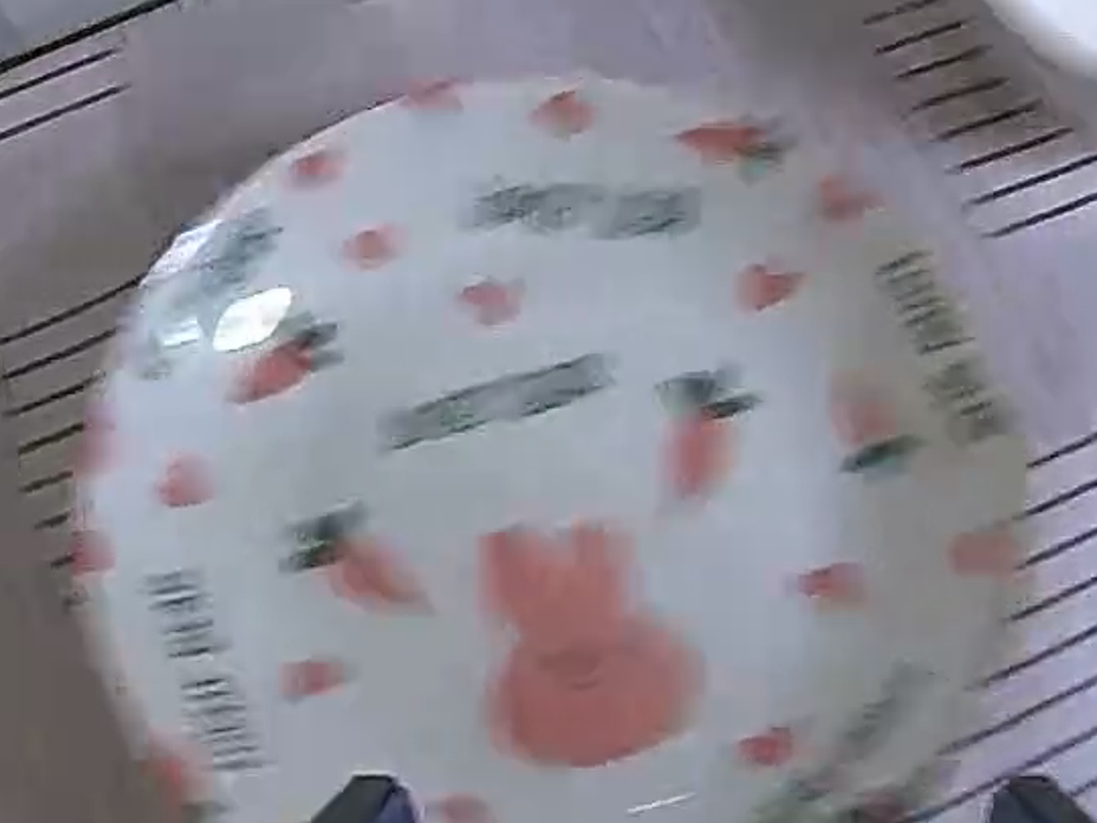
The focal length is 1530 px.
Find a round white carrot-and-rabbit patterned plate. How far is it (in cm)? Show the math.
Pixel: (549, 502)
Opposite edges: (72, 517), (1024, 517)
Apparent size = 1024 - 72 = 952 px
Real size ~ 20.6 cm
Distance = focal length * real size / apparent size = 1530 * 20.6 / 952 = 33.1 cm
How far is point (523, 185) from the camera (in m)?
0.364
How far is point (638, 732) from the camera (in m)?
0.326
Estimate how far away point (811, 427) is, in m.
0.353
